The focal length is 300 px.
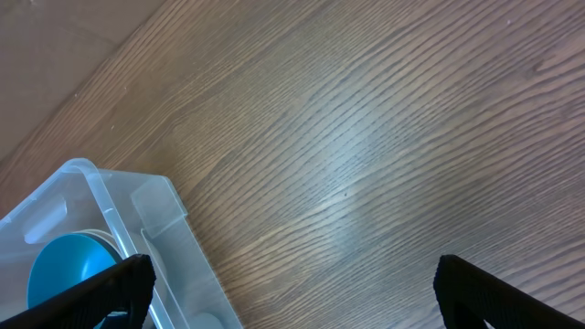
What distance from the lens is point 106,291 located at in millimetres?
74

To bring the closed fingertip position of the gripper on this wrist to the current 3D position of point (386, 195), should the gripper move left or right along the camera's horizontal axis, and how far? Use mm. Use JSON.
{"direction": "right", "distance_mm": 113}

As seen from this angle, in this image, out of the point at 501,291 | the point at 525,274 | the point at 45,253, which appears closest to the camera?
the point at 501,291

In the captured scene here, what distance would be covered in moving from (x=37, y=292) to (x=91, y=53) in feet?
1.15

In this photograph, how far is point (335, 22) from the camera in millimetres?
369

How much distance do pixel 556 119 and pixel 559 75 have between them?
0.04 meters

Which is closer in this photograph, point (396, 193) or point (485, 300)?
point (485, 300)

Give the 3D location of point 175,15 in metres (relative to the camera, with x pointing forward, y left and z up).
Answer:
(0.438, 0.170, 0.219)

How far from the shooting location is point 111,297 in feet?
0.25

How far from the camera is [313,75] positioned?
1.232 ft

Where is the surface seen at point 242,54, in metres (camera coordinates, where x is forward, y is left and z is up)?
(0.405, 0.065, 0.149)

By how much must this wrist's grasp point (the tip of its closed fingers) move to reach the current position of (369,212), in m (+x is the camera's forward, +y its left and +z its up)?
(0.258, -0.095, -0.024)

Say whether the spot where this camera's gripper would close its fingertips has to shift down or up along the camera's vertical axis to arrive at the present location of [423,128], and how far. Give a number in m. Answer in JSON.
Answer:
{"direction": "up", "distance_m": 0.075}

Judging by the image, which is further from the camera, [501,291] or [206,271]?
[206,271]

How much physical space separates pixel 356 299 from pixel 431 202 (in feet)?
0.48

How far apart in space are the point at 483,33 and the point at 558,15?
6.7 centimetres

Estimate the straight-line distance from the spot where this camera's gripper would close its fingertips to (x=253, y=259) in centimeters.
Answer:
31.8

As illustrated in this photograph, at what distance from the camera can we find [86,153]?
0.48m

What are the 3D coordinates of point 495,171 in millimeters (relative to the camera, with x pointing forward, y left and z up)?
(315, -221, -9)

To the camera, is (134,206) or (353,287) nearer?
(353,287)

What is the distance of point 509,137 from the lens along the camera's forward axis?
312 millimetres

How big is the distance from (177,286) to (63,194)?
191 millimetres

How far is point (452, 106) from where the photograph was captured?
328 mm

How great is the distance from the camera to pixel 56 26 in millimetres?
398

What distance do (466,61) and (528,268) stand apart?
0.750ft

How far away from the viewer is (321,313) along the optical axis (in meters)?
0.37

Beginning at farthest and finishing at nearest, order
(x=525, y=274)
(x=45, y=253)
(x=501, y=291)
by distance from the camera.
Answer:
(x=45, y=253), (x=525, y=274), (x=501, y=291)
